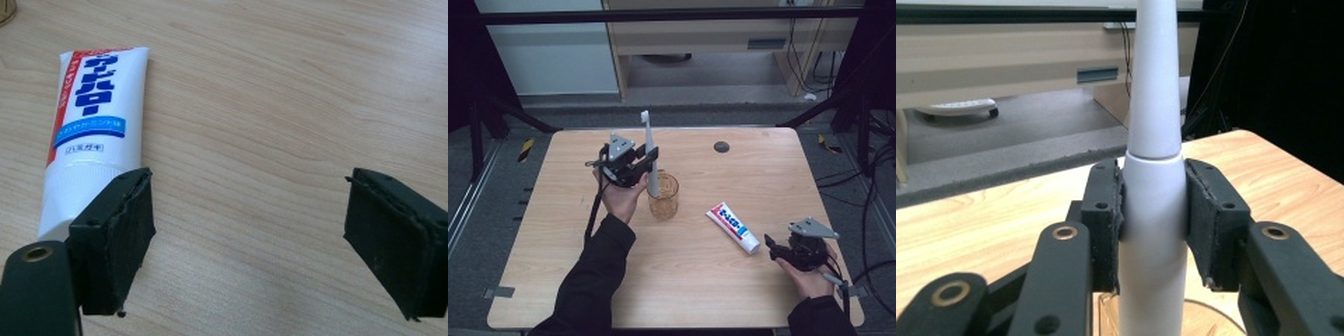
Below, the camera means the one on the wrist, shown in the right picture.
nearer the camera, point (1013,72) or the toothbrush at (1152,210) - The toothbrush at (1152,210).
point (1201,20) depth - 1.181 metres.
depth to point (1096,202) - 0.081 metres.
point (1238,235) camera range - 0.077 metres.
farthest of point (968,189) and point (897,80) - Point (968,189).
